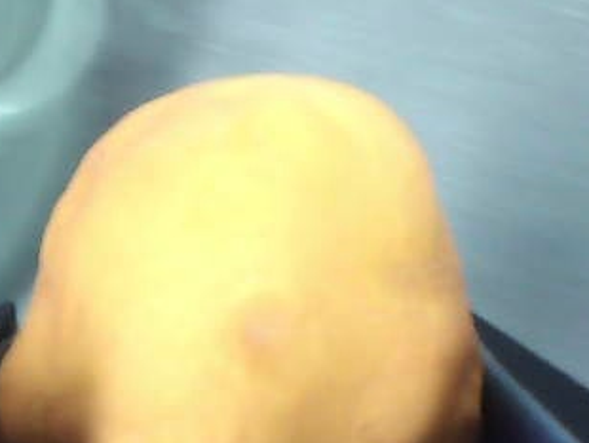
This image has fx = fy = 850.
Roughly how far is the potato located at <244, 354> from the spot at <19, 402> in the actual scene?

1.2 in

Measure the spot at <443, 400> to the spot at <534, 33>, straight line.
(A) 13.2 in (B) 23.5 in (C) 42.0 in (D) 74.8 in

(A)

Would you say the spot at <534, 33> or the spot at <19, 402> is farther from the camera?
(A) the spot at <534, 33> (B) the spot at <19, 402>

(A)

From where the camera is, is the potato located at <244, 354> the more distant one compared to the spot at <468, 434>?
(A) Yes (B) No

(B)

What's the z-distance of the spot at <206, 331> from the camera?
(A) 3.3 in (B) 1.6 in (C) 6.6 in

(A)

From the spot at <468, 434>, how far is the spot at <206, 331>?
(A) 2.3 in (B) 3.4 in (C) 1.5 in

(C)

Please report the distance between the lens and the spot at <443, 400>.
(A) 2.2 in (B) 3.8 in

(B)

